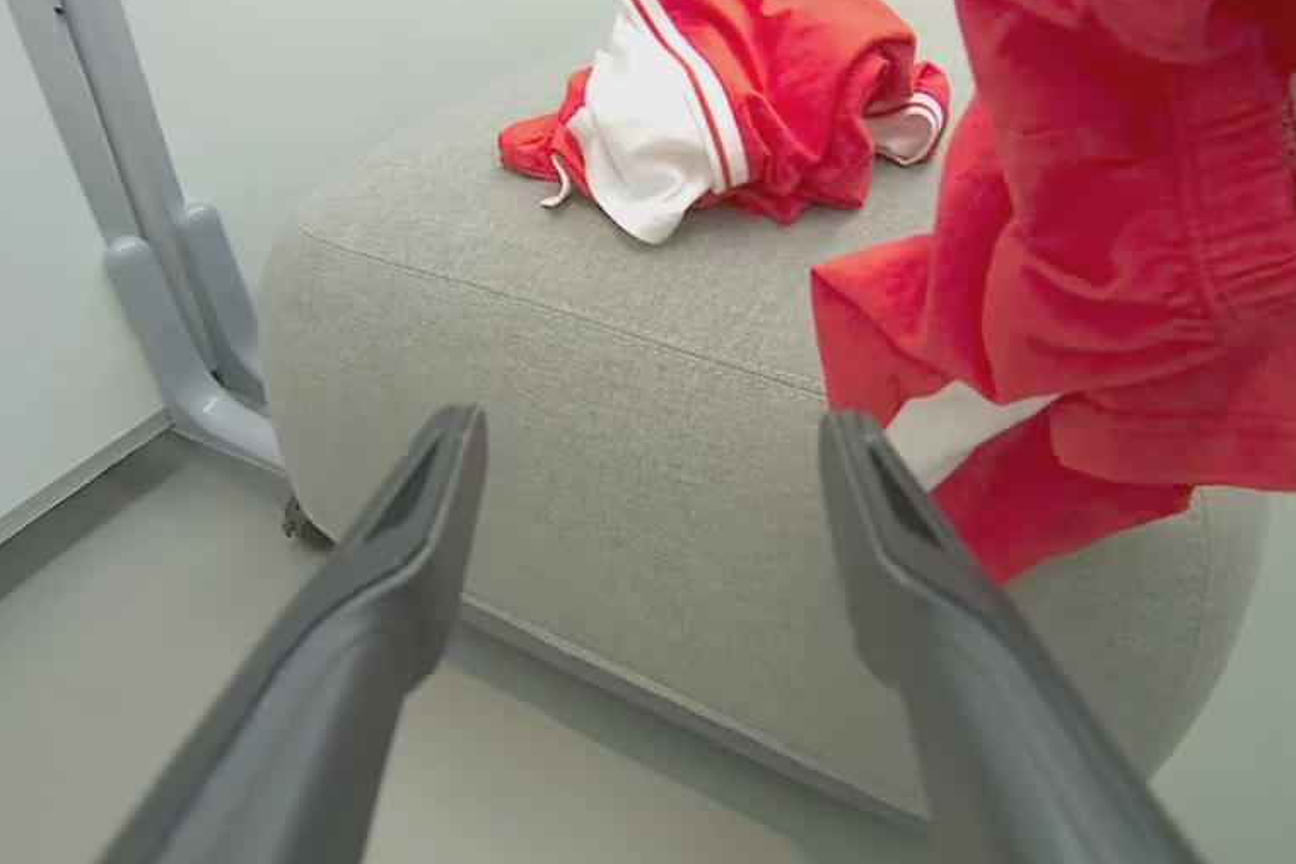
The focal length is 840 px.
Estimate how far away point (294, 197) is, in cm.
80.2
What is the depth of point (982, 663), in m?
0.070
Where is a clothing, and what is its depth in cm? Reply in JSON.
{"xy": [743, 101], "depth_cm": 37.9}
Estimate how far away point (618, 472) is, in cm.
39.6
